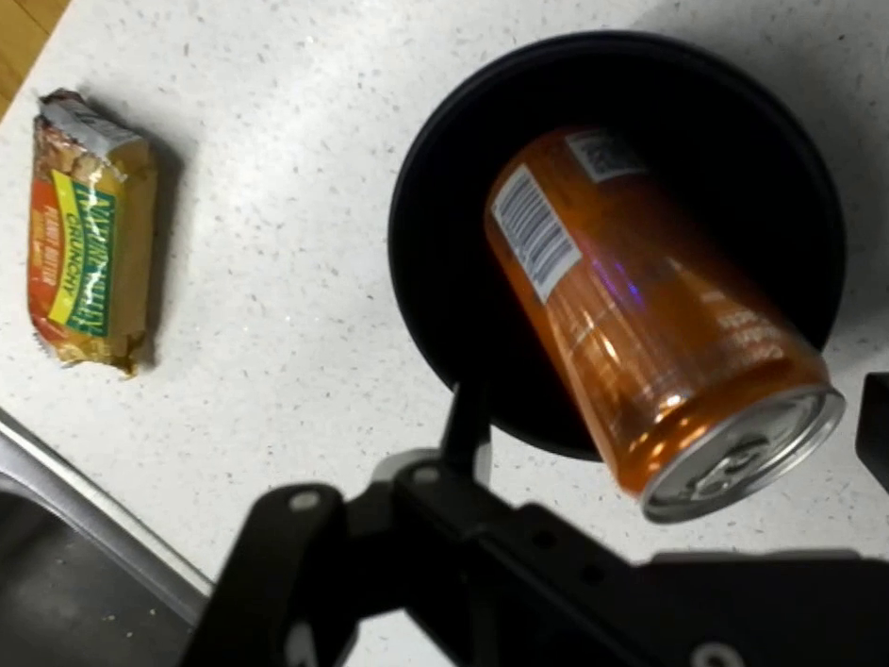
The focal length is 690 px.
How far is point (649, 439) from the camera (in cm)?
14.2
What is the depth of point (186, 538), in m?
0.363
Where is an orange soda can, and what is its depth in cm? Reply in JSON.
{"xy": [658, 314], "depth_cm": 15.0}
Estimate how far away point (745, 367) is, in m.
0.140
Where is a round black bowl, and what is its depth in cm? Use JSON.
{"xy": [440, 249], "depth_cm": 20.0}
